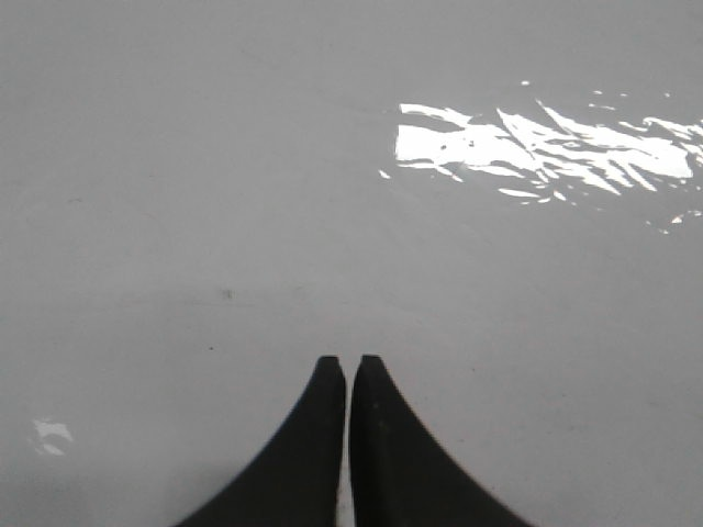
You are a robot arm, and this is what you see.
In this photo, does pixel (x=21, y=307) lie less than 300 millimetres from the point the shot was taken from? Write 1 for yes and 0 for no. 1
Need depth of pixel (x=275, y=192) from the camera. Use mm. Just the number. 195
Please tell me the depth of pixel (x=252, y=448) as seen from the camera. Use mm. Just the number. 173
What's the straight distance from pixel (x=32, y=432) over to pixel (x=437, y=393) (mm)? Just the number. 131
What's the camera's distance to pixel (x=437, y=393) (mm)? Just the number. 176
Is pixel (x=157, y=212) nearer than 320 millimetres to the camera or not? Write 1 for yes and 0 for no. 1
